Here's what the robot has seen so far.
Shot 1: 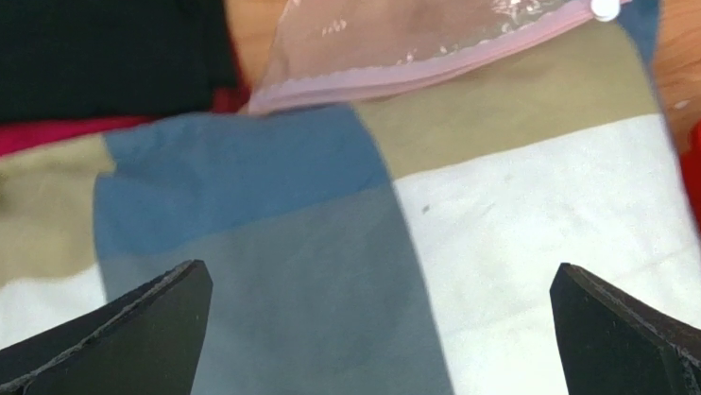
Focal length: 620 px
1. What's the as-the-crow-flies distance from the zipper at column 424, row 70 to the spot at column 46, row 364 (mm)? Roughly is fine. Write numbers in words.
three hundred seventy millimetres
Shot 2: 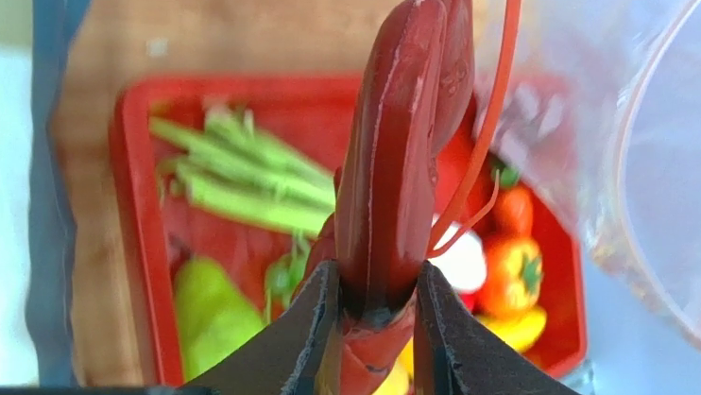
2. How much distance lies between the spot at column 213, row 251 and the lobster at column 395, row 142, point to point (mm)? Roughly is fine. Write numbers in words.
three hundred forty millimetres
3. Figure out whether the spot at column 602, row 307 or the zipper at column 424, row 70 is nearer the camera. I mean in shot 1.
the spot at column 602, row 307
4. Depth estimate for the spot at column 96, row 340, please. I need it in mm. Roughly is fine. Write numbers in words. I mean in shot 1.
ninety-six millimetres
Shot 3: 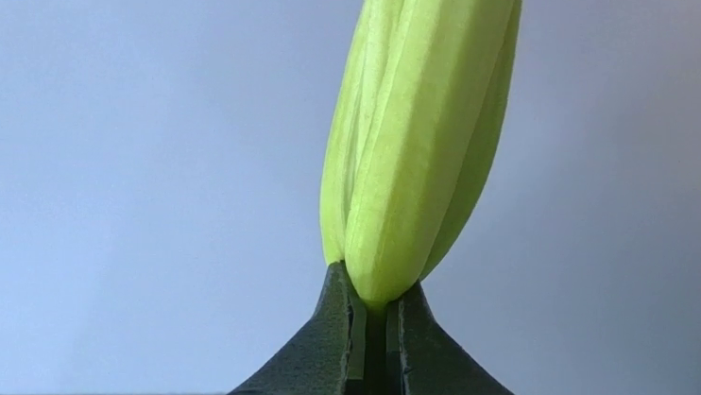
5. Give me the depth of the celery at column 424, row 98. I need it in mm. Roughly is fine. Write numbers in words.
one hundred eight millimetres
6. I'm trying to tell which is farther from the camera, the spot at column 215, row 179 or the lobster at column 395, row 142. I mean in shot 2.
the spot at column 215, row 179
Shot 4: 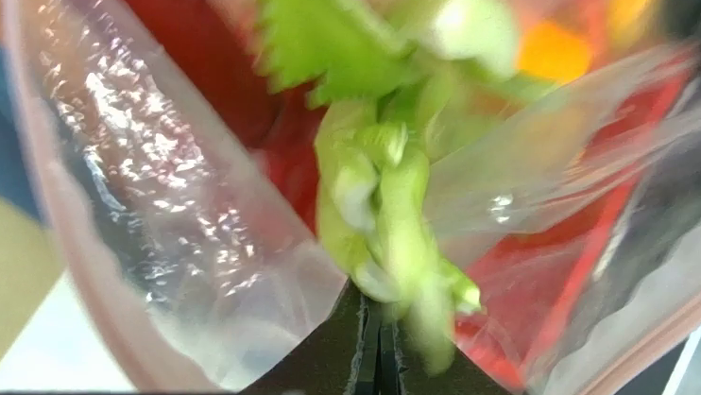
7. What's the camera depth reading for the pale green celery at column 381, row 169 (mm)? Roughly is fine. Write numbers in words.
one hundred nine millimetres
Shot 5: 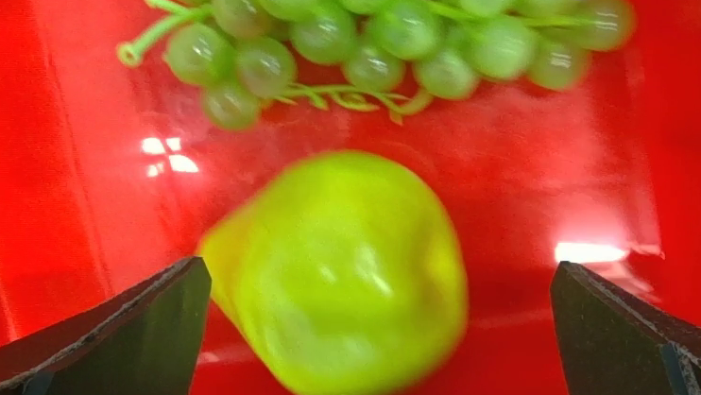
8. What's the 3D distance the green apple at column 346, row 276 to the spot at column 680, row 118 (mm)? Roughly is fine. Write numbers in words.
one hundred eight millimetres
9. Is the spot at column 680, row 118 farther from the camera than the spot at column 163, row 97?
no
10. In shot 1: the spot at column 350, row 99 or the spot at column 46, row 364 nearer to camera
the spot at column 46, row 364
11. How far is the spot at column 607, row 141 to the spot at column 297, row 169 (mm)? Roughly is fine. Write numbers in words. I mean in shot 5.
one hundred five millimetres
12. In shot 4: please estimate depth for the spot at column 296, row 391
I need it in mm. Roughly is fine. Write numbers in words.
seventy-six millimetres
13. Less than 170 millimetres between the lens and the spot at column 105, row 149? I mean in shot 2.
no
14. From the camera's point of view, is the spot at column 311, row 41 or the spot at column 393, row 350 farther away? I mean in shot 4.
the spot at column 311, row 41
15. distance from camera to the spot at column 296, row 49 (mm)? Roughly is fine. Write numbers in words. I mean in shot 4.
one hundred seventeen millimetres
